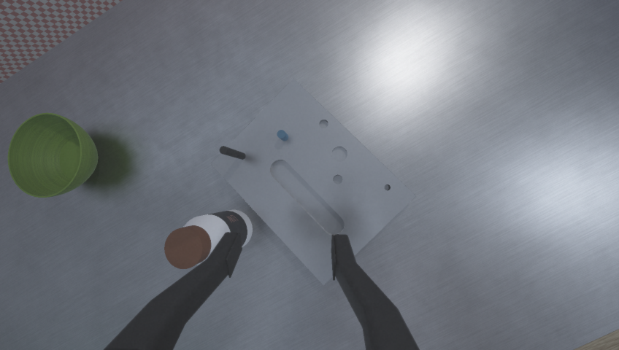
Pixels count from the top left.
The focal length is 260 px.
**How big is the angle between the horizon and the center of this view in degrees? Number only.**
82

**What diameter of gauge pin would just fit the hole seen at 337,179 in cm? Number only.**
0.9

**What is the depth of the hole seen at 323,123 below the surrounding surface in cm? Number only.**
0.5

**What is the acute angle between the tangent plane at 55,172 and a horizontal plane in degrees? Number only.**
49

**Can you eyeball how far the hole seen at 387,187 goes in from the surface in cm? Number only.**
0.9

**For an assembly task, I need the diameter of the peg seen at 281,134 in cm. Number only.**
0.8

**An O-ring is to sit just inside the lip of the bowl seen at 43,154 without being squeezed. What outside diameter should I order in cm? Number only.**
8.5

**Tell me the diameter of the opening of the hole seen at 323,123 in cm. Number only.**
0.9

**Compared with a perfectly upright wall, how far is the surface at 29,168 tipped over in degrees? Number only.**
24

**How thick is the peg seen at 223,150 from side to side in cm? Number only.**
0.7

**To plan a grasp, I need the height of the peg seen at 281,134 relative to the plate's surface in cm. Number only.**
1.4

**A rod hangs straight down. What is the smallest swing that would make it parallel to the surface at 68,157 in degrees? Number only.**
90

